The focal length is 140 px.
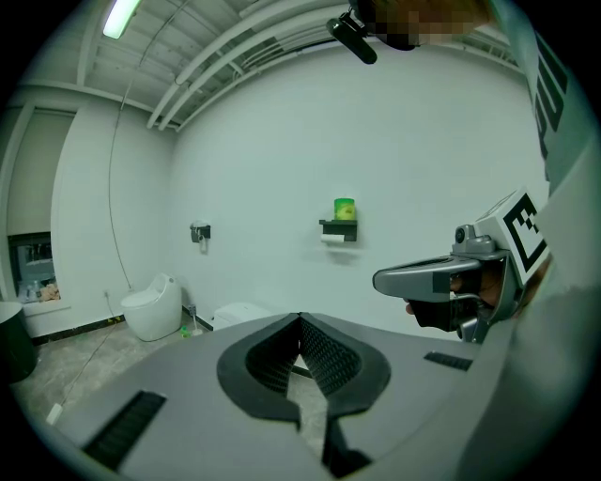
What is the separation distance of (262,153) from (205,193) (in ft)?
2.356

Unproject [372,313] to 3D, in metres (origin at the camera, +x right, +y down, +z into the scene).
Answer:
(0.378, 0.373, 0.649)

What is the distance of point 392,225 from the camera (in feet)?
1.937

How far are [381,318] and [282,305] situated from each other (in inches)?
23.47

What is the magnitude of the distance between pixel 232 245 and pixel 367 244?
0.925 meters

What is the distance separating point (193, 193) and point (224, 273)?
935 millimetres

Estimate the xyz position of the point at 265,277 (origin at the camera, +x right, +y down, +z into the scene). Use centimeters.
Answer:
(-23.0, 23.7, 91.2)

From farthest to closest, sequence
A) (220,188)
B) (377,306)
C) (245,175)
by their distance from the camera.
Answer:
(220,188)
(245,175)
(377,306)

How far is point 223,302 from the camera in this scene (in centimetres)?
113.2

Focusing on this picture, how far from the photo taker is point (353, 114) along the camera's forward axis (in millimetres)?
602

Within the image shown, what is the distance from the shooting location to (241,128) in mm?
945

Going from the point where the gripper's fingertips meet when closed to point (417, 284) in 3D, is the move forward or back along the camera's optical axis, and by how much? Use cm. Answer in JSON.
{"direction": "back", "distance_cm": 2.1}

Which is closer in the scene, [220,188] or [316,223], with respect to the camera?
[316,223]

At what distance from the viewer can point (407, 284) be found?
9.4cm

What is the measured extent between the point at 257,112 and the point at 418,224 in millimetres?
1344

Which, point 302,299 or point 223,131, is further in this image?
point 223,131

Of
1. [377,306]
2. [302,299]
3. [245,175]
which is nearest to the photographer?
[377,306]

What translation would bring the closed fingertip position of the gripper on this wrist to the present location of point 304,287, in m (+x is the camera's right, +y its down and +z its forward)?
(0.020, 0.207, 0.687)

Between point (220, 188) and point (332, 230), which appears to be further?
point (220, 188)

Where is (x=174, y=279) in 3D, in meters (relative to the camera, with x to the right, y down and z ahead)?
(-1.374, 0.409, 1.224)

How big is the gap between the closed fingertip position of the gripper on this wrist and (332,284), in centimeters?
66.4

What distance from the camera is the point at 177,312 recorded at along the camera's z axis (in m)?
1.168

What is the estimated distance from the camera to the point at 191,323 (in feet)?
4.236

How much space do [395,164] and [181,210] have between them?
2.054 metres

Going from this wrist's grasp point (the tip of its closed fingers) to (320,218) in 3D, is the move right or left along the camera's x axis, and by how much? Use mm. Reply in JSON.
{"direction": "right", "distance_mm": 101}

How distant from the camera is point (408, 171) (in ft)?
1.744

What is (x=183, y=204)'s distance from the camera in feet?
4.483
